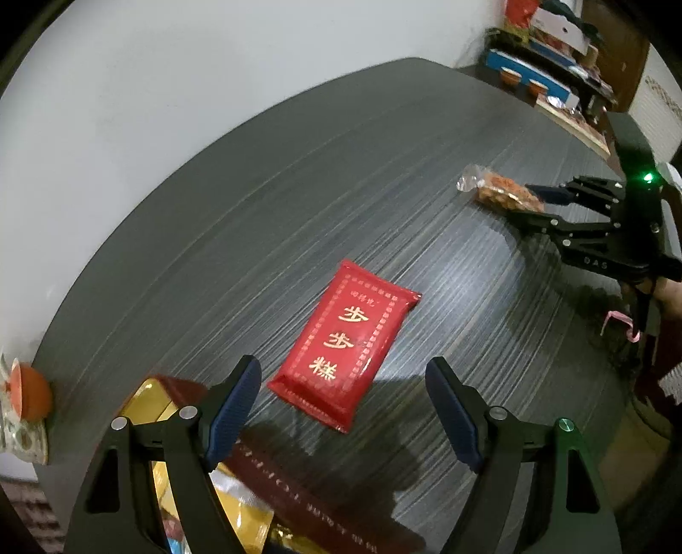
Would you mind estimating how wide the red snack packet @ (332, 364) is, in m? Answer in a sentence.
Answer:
My estimate is 0.054 m.
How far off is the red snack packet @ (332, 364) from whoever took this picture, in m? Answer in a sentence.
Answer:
It's about 0.158 m away.
